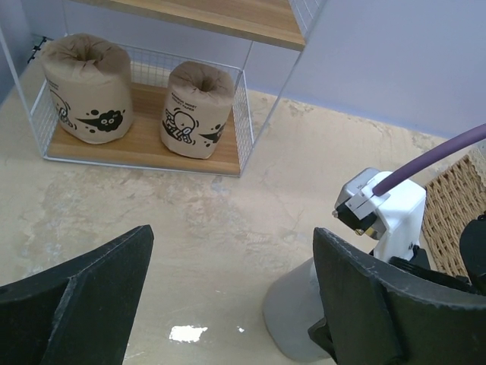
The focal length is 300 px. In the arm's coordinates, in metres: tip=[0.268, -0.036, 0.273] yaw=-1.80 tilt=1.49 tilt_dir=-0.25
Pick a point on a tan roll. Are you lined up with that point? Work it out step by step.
Tan roll: pixel (86, 68)
Where the gripper would land if lowered straight down: (175, 333)
Error right in the picture ≈ -0.159 m
Error up in the picture ≈ 0.264 m
Picture right, in the arm's axes = (cos(yaw), sin(yaw)) = (cos(-1.80), sin(-1.80)) = (-0.227, -0.974)
Picture up, in the arm's axes = (-sin(yaw), cos(yaw)) = (0.974, -0.227)
Move = error right × picture right + error up × picture up = -0.159 × (-0.227, -0.974) + 0.264 × (0.974, -0.227) = (0.293, 0.095) m
Goal = tip + move = (0.268, -0.036) + (0.293, 0.095) = (0.561, 0.059) m
Distance to move = √(0.293² + 0.095²) = 0.308 m
Lined up (within 0.02 m)? 0.308 ≥ 0.02, so no
